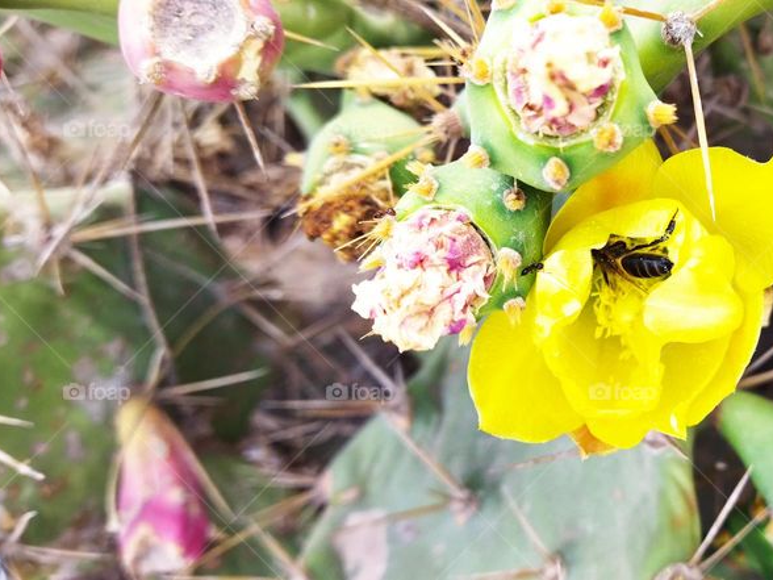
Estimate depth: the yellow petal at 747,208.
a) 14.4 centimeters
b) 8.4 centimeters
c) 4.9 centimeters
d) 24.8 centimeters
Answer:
d
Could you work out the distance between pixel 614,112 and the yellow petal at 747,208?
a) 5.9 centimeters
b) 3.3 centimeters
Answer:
b
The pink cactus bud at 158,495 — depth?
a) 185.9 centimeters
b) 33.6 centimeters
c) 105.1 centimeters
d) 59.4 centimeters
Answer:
b
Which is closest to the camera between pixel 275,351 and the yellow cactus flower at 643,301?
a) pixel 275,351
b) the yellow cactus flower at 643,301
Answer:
b
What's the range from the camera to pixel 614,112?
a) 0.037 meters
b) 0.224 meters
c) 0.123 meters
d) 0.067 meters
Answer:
b
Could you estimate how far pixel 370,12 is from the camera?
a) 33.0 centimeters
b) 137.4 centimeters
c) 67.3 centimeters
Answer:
a
